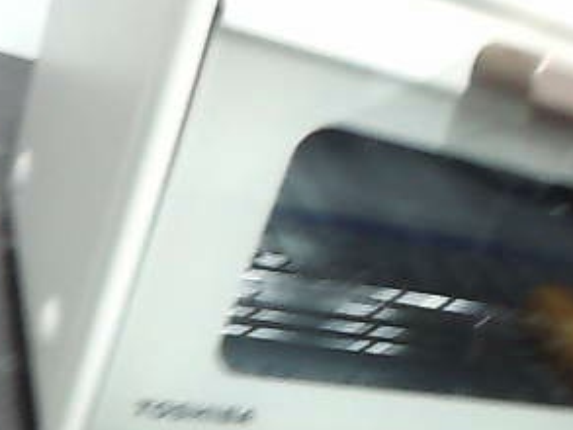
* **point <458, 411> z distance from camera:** 32.2 cm.
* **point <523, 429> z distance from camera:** 33.8 cm.
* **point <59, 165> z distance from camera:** 32.2 cm.
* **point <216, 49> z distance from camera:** 22.4 cm.
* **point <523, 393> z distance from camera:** 32.8 cm.
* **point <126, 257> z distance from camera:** 24.4 cm.
